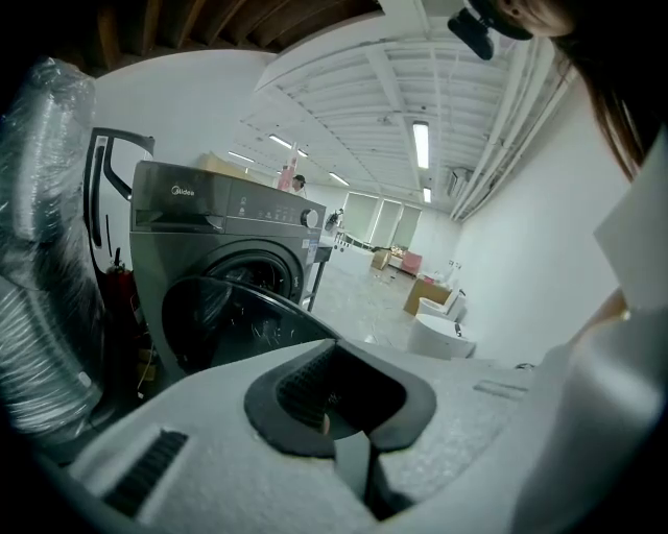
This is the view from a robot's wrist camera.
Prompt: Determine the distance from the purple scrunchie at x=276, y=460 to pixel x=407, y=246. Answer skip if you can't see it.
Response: skip

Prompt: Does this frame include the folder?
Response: Nope.

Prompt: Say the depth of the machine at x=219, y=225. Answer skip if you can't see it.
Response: 0.31 metres.

